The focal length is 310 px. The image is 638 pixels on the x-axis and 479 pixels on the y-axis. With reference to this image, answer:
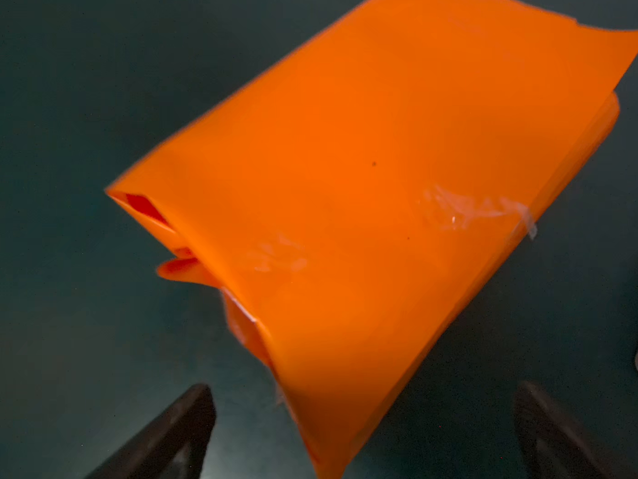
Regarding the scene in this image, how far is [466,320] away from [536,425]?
0.109m

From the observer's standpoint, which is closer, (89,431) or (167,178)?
(167,178)

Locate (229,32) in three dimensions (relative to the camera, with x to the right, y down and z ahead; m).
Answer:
(-0.081, -0.179, 0.290)

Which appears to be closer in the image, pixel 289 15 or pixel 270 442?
pixel 270 442

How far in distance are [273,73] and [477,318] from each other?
172mm

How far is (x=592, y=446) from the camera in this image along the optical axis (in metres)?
0.063

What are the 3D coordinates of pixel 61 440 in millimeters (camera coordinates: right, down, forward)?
(-135, 99, 185)

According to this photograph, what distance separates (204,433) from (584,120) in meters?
0.195

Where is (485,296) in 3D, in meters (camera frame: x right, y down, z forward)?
(0.105, 0.033, 0.182)

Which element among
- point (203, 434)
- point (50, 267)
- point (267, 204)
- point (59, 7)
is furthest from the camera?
point (59, 7)

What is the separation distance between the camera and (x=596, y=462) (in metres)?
0.059

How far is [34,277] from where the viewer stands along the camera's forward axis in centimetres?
22.2

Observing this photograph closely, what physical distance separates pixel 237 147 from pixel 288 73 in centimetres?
4.7

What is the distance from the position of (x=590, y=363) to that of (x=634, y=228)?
95 millimetres

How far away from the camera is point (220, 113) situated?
14.3 cm

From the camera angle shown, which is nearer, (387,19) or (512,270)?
(387,19)

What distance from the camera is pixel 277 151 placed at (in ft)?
0.440

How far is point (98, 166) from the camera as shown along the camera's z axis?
249mm

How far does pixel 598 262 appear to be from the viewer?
180 mm

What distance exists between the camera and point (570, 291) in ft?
0.579

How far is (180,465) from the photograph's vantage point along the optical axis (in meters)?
0.094

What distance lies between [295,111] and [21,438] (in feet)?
0.713

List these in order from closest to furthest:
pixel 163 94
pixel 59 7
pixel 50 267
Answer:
pixel 50 267
pixel 163 94
pixel 59 7
